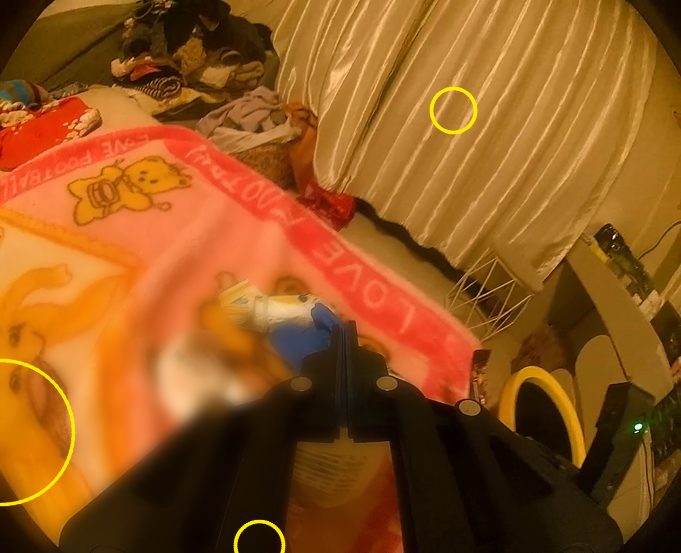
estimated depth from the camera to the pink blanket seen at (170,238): 0.257m
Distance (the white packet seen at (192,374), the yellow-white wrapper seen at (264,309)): 0.110m
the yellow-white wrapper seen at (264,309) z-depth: 0.226m
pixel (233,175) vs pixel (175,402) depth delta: 0.275m
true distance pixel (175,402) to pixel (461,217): 1.408m
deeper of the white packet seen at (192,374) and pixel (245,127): Pixel (245,127)
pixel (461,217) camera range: 1.260m
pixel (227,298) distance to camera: 0.220m
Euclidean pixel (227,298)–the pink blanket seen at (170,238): 0.120m
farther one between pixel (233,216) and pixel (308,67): Pixel (308,67)
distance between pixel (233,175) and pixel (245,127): 0.939m
